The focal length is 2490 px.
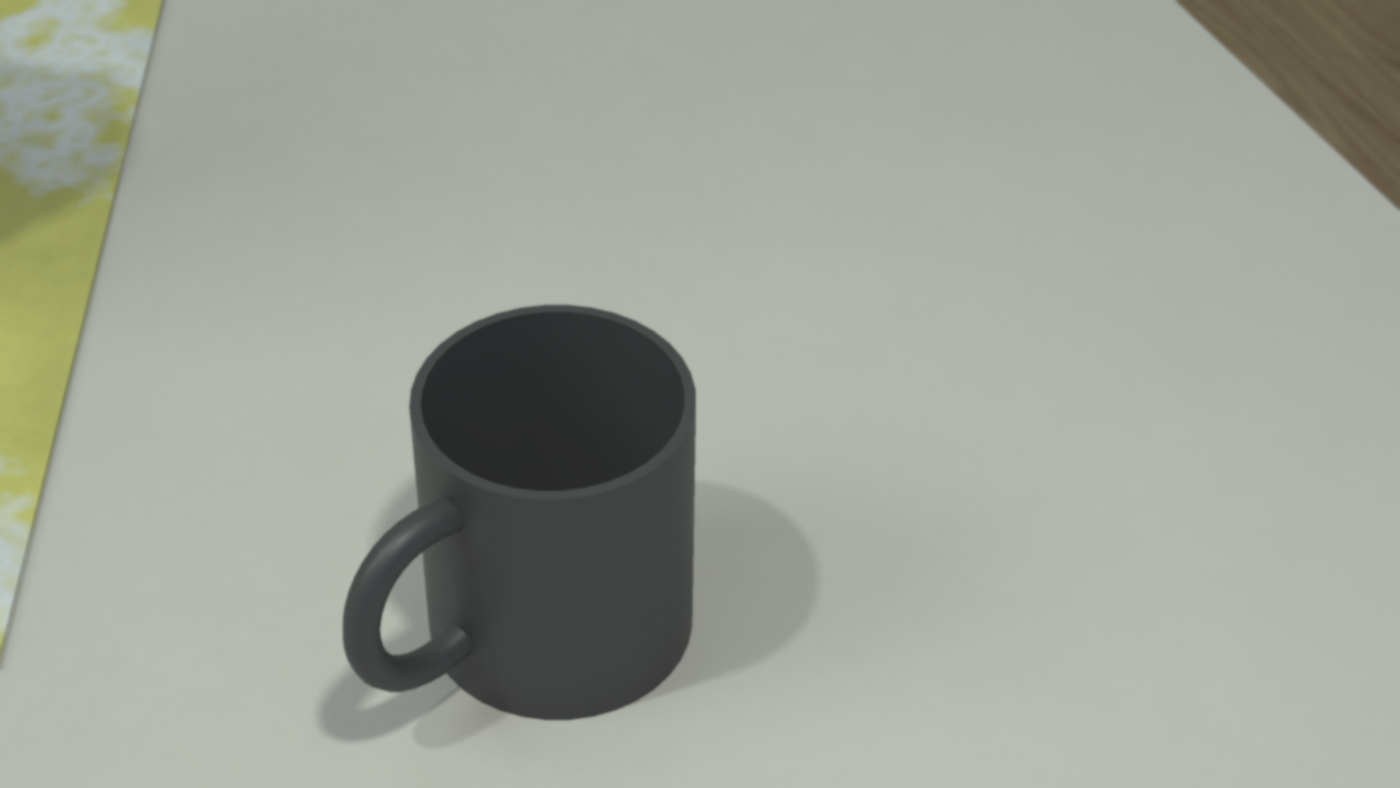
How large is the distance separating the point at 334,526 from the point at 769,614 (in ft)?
0.433

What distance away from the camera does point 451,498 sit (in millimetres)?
637

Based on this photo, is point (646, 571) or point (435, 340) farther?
point (435, 340)

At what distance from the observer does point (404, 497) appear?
2.442 ft

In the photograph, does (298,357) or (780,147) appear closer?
(298,357)

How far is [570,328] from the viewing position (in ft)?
2.233

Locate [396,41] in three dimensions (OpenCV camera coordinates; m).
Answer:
(-0.112, -0.130, 0.918)

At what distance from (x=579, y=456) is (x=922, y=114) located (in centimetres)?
24.0

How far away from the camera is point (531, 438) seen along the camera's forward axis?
0.707 metres

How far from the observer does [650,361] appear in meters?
0.674

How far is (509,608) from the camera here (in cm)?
65.4

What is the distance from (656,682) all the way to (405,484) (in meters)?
0.110

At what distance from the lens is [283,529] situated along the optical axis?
0.734 meters

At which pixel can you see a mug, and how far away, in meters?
(543, 561), 0.639 meters

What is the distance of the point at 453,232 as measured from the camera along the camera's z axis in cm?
83.6

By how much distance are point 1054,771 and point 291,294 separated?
30.0 centimetres

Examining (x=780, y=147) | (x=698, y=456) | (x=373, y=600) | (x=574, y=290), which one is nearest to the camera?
(x=373, y=600)

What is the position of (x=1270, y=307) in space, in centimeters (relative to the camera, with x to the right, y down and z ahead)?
(18.6, -2.8, 81.4)
